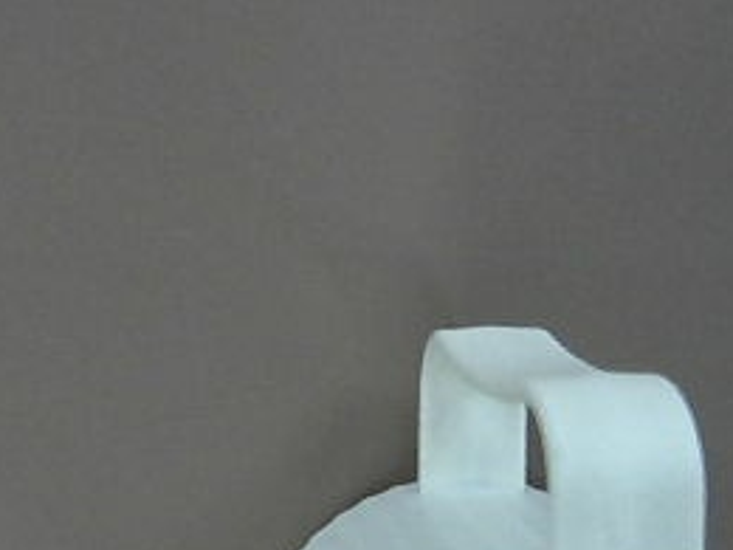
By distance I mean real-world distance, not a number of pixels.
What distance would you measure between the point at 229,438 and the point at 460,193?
6.0 cm

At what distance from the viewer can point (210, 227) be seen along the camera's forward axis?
230mm

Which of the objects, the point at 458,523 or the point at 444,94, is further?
the point at 444,94

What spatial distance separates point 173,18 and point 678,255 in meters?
0.099

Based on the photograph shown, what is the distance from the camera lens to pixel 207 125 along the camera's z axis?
22.9cm

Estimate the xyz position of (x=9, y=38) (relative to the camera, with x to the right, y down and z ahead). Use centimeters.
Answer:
(-6.1, -4.1, 22.3)

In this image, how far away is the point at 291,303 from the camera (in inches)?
9.20

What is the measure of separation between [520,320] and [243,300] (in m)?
0.050

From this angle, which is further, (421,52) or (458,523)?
(421,52)

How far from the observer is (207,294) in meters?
0.231

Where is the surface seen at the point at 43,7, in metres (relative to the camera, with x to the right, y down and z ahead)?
(-0.055, -0.046, 0.223)

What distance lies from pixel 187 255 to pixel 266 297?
16mm

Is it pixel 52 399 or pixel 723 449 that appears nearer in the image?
pixel 52 399

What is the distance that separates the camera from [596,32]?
9.46 inches

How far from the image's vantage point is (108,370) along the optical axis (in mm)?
229

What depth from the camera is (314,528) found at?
0.237 metres

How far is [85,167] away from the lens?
0.742 ft

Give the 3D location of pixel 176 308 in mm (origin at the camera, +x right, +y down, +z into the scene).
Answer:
(-34, 6, 230)

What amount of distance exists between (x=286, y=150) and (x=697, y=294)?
0.079m

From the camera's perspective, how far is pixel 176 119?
228 mm
